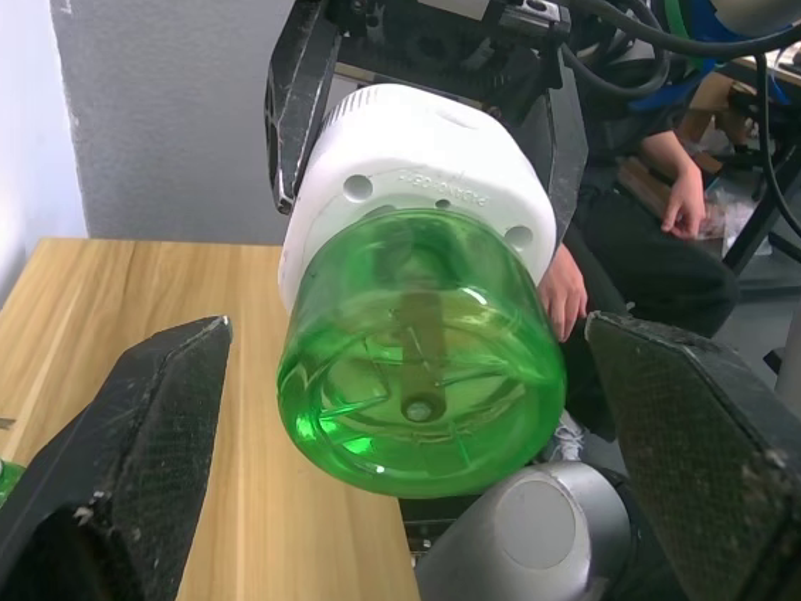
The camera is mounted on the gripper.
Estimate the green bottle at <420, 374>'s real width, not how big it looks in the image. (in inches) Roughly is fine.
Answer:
Approx. 2 inches.
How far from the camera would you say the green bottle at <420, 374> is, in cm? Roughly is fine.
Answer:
Approx. 9 centimeters.
